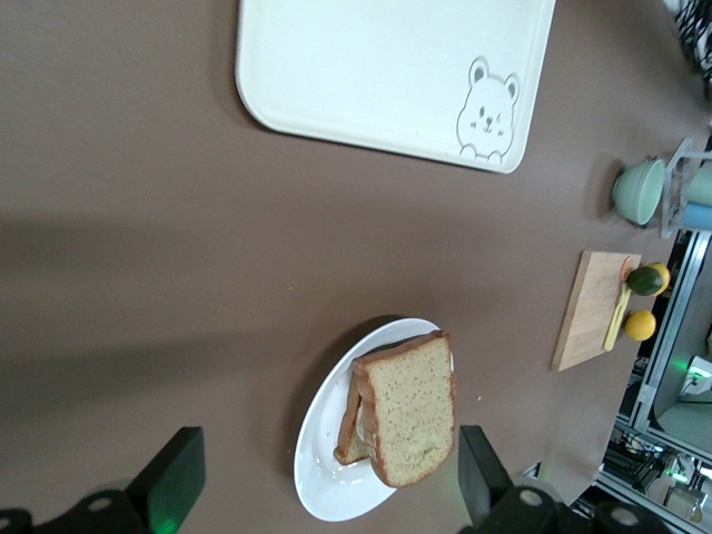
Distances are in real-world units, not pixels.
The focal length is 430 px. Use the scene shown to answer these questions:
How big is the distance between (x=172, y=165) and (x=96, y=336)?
0.117 metres

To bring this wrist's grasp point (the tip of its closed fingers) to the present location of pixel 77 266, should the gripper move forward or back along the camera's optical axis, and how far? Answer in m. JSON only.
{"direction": "forward", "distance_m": 0.085}

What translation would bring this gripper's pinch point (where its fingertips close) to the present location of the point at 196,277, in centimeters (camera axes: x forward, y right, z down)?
(13.6, -10.4, -5.8)

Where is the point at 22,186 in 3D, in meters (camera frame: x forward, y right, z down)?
(0.223, -0.176, -0.045)

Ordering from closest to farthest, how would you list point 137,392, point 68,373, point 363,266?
point 68,373 → point 137,392 → point 363,266

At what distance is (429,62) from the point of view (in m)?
0.396

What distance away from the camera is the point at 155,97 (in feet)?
0.833

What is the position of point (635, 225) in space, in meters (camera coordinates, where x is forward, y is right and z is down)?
(0.957, 0.618, -0.105)

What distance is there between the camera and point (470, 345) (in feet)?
1.933

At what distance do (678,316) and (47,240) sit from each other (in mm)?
2114

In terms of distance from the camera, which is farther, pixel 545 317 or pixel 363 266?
pixel 545 317

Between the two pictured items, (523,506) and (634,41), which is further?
(634,41)

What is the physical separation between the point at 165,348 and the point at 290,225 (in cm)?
12.9

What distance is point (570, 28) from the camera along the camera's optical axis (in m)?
0.555

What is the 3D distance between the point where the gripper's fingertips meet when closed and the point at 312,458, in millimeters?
277

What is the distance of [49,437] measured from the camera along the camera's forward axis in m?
0.262

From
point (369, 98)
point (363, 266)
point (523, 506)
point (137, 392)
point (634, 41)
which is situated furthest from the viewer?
point (634, 41)

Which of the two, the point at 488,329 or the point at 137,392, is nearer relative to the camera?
the point at 137,392

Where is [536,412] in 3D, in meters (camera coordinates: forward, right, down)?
(0.843, 0.348, 0.276)

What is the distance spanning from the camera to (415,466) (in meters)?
0.432

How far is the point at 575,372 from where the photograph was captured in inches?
37.35

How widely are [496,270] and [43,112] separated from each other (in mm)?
513

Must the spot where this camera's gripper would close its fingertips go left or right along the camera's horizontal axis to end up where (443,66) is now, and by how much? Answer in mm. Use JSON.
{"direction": "right", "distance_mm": 90}

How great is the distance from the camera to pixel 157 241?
276 millimetres

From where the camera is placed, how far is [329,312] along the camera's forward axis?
395 millimetres

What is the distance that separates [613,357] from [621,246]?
1.196 ft

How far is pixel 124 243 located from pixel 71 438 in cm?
13.0
